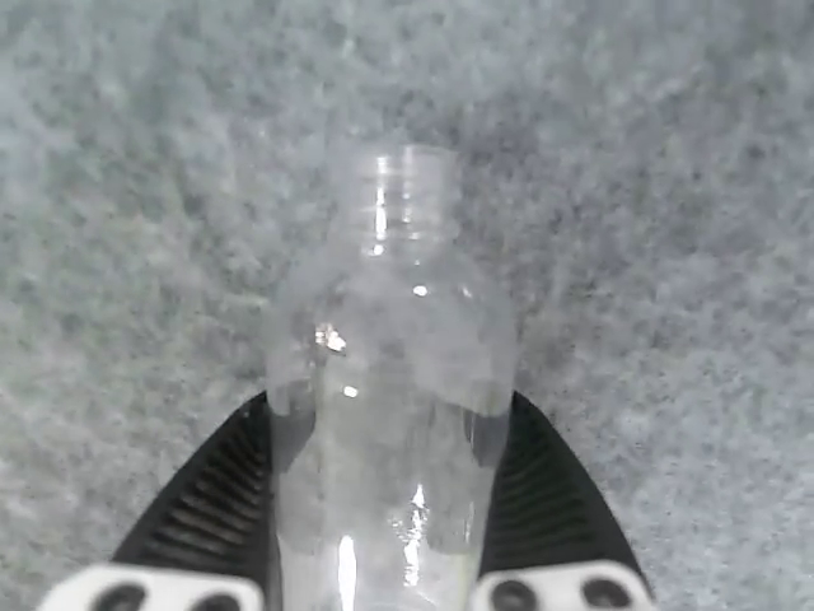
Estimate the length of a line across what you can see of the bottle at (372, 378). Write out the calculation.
Physical size ≈ 5.1 cm
Opposite edges: (267, 378), (513, 378)
Size in the image = 513 - 267 = 246 px
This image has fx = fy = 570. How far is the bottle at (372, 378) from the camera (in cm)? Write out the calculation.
Distance = focal length · physical size / size in the image = 570 · 5.1 / 246 = 11.8 cm
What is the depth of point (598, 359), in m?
0.127
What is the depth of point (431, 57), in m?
0.104
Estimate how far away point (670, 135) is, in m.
0.110
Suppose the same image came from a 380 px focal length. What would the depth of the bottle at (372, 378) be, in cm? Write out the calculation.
Distance = focal length · physical size / size in the image = 380 · 5.1 / 246 = 7.9 cm
